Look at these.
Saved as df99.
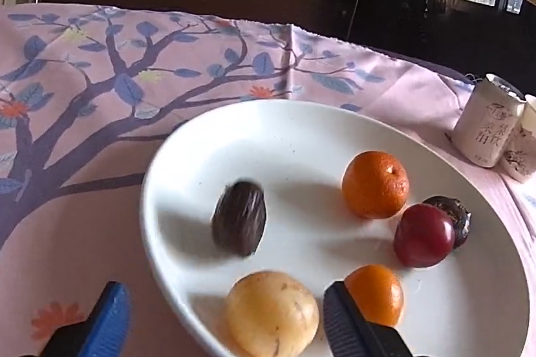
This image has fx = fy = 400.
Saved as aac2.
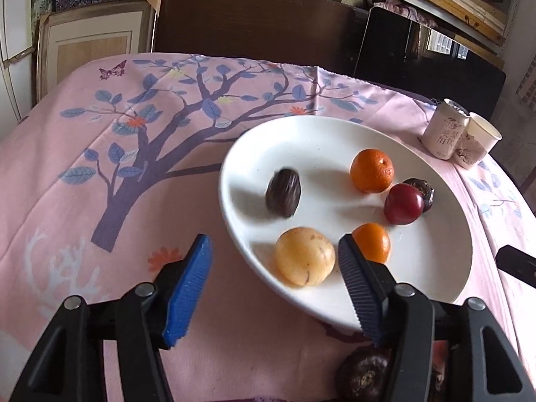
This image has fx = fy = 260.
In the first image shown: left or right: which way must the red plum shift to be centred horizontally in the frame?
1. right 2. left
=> 2
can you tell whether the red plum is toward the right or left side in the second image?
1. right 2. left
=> 1
